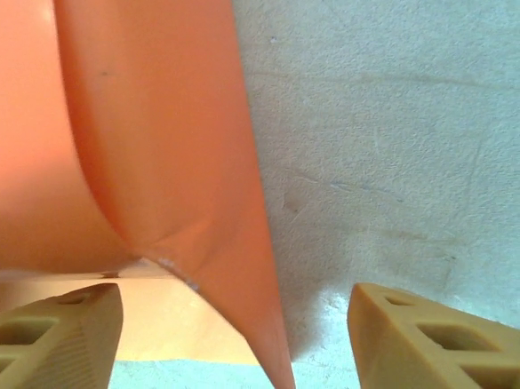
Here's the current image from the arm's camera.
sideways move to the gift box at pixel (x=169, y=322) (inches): 1.0 to the left
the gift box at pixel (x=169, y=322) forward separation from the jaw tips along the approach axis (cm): 2.5
